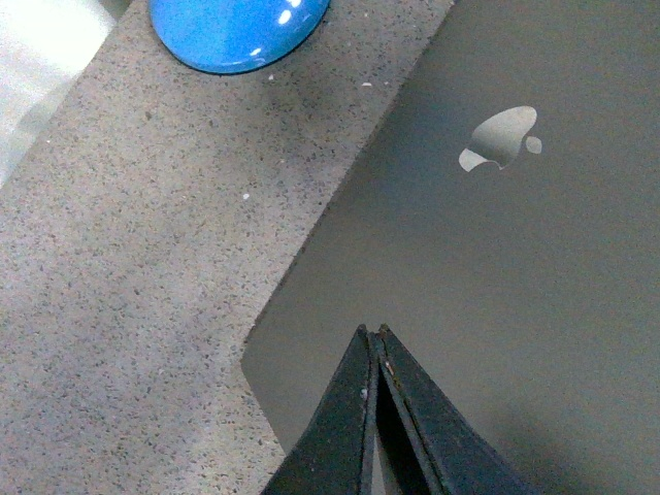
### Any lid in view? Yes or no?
yes

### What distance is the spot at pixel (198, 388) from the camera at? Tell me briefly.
In camera coordinates, the spot at pixel (198, 388) has a depth of 246 mm.

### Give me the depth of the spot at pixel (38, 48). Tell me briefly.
The camera is separated from the spot at pixel (38, 48) by 291 mm.

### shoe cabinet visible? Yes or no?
no

